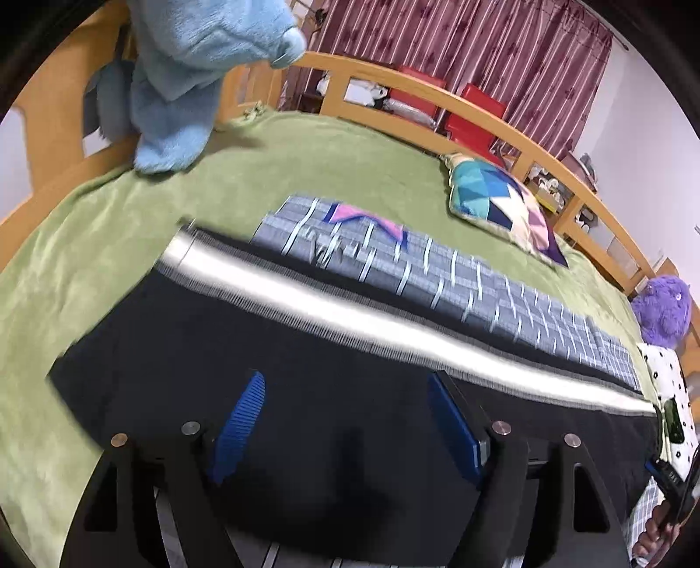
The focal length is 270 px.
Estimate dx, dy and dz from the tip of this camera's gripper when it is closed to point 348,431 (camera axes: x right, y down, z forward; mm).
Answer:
(2, 54, 43)

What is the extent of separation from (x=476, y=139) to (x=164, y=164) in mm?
1964

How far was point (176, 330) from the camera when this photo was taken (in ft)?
0.59

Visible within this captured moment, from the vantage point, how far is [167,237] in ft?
0.83

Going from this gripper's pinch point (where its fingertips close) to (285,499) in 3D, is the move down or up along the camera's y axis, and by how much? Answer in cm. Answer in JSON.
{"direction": "down", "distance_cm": 8.0}

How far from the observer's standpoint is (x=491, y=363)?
0.845 feet

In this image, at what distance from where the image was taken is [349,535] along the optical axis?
11.9 cm

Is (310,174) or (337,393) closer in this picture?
(337,393)

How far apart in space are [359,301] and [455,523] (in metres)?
0.21

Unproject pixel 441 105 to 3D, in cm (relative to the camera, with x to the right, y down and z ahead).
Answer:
(28.8, -59.7, 61.2)

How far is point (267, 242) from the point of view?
0.27 m

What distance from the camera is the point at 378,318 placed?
9.64 inches

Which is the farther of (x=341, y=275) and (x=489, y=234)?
(x=489, y=234)

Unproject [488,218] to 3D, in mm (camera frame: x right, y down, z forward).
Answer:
(299, -181, 492)

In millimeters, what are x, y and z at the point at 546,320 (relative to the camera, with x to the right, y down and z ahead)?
(336, 26, 362)

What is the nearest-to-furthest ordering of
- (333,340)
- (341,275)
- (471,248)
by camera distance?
(333,340) < (341,275) < (471,248)

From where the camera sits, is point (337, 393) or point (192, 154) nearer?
point (337, 393)

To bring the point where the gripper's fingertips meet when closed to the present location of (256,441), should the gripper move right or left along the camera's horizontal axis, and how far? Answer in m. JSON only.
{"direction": "left", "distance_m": 0.056}

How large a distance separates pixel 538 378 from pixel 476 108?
0.77m

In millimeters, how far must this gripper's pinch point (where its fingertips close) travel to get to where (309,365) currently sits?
75

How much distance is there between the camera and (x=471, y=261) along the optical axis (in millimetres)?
380

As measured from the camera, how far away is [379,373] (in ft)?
0.70

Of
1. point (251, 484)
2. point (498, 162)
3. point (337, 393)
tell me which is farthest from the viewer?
point (498, 162)

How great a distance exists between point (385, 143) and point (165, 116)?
584 mm

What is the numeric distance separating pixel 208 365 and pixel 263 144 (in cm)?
52.1

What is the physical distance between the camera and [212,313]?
0.20m

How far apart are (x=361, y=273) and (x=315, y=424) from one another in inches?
6.13
